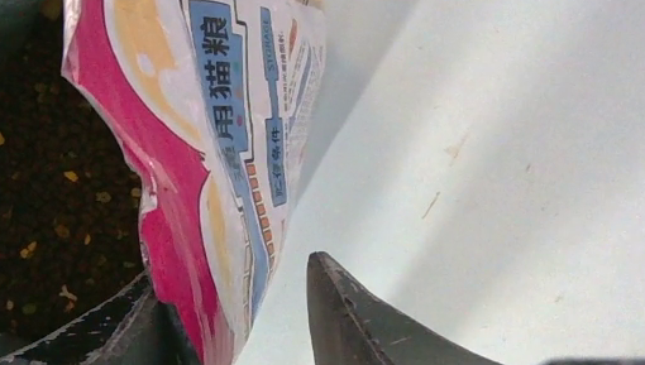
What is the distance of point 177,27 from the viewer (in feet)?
0.39

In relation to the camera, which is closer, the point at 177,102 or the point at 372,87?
the point at 177,102

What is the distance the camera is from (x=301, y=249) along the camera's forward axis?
0.44 meters

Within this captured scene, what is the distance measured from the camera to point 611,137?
472mm

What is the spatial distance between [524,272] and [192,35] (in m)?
0.42

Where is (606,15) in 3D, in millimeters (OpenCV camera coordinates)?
(217, -129, 456)

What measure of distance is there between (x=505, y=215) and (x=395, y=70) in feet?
0.49

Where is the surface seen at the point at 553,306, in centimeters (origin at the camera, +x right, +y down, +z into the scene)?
(19.2, 10.5, 48.8)

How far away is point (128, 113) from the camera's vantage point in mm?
100

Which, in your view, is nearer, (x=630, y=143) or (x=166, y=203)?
(x=166, y=203)

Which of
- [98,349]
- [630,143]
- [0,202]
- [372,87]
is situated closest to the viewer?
[98,349]

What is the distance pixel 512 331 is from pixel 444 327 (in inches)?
2.34

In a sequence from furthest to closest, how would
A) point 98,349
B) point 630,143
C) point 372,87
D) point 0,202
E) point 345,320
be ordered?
point 630,143, point 372,87, point 0,202, point 345,320, point 98,349

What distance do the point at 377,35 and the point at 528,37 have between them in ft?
0.39

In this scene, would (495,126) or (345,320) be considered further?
(495,126)

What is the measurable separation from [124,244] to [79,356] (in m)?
0.24

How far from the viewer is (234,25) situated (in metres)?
0.15

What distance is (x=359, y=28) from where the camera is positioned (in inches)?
16.73

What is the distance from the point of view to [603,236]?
485 millimetres

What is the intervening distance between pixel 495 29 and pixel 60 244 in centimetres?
35.3

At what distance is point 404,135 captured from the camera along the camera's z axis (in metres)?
0.44

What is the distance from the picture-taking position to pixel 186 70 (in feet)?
0.40

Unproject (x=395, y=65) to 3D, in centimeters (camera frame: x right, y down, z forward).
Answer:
(5.4, -9.1, 43.4)
